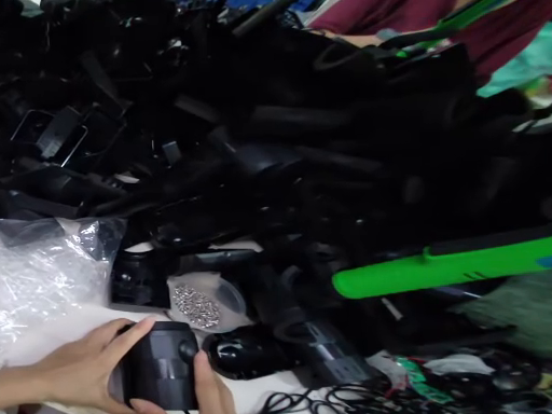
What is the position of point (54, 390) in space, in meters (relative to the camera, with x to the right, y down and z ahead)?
(-0.150, 0.202, 0.227)

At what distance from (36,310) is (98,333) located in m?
0.08

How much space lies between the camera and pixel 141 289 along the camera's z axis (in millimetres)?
413

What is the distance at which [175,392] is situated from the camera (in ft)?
0.93

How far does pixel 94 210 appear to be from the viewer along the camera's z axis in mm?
405

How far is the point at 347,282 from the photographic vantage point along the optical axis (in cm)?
40.8

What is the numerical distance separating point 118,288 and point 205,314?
0.12 meters

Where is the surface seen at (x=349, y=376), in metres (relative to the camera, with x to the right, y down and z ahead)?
(0.094, 0.257, 0.481)

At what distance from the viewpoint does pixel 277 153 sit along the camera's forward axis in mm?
536

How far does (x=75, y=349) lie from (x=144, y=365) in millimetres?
72

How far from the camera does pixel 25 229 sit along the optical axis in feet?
1.02

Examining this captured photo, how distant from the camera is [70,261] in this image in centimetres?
36.0

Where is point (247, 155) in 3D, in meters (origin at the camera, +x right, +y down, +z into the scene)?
(-0.030, -0.086, 0.529)

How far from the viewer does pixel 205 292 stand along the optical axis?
0.49 meters

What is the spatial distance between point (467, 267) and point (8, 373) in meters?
0.37

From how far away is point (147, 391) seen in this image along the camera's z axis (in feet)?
0.92
